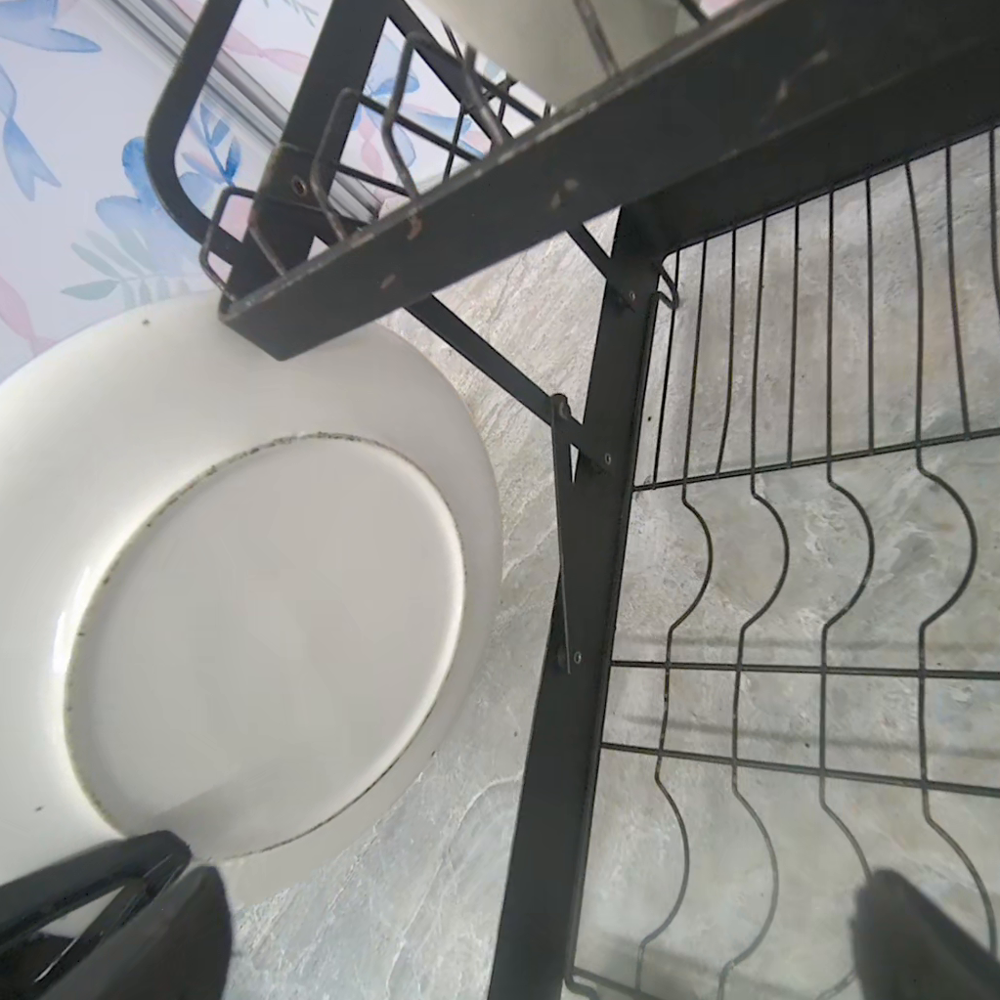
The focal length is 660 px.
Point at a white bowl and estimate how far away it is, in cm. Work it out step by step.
Location: (178, 600)
Edges: (168, 828), (184, 298)
Size in pixels = sqrt((184 - 168)**2 + (828 - 298)**2) = 530 px
True size ~ 14.2 cm
Depth = focal length * true size / size in pixels = 660 * 14.2 / 530 = 17.7 cm
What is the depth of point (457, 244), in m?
0.127
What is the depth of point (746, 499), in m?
0.333
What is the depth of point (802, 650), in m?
0.290
